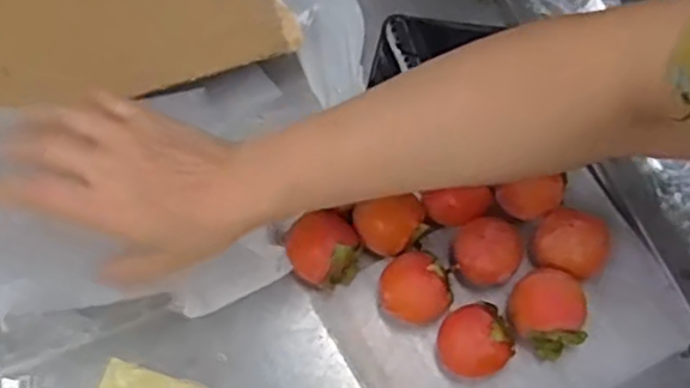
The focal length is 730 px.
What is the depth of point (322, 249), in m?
0.462
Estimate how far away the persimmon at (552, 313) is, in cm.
46.6
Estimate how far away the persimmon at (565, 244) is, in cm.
47.6
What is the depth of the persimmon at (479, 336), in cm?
46.6
